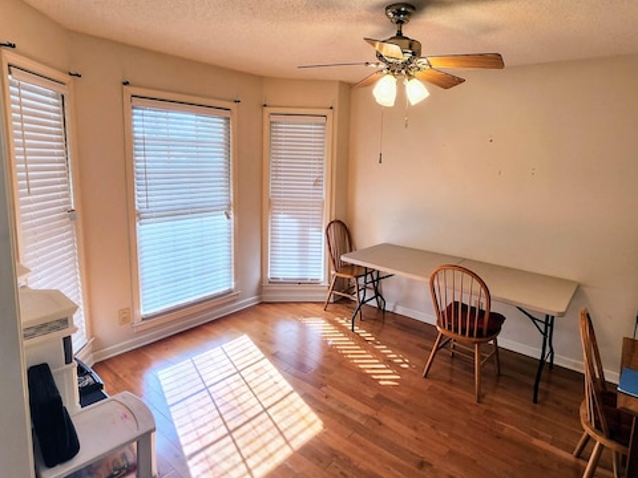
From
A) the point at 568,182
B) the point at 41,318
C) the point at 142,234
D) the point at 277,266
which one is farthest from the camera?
the point at 277,266

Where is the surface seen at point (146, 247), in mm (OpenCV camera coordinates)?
(-1420, 59, 3268)

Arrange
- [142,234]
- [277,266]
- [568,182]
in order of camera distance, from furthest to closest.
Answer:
[277,266] → [142,234] → [568,182]

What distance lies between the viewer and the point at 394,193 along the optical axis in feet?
12.5

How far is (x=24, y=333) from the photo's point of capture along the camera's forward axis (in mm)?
1338

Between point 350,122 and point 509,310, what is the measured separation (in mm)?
2432

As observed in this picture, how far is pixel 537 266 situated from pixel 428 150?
55.0 inches

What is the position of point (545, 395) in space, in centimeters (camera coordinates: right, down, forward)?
(162, 110, 262)

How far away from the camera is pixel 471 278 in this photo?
2.66 metres

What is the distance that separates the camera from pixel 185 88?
3.21 meters

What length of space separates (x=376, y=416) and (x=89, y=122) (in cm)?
281

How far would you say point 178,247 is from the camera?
11.4ft

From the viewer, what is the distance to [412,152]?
359 centimetres

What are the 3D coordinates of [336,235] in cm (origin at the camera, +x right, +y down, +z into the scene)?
(22, -5, 415)

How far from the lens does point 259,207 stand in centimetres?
401

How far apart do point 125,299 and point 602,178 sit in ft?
12.5

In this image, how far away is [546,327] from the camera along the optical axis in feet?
8.40

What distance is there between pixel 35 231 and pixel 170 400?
1.34 metres

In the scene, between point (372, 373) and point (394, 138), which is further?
point (394, 138)

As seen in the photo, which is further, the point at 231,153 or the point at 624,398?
the point at 231,153

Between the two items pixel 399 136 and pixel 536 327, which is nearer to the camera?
pixel 536 327

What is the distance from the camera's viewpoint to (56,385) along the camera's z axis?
1412mm

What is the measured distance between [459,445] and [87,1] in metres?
3.23
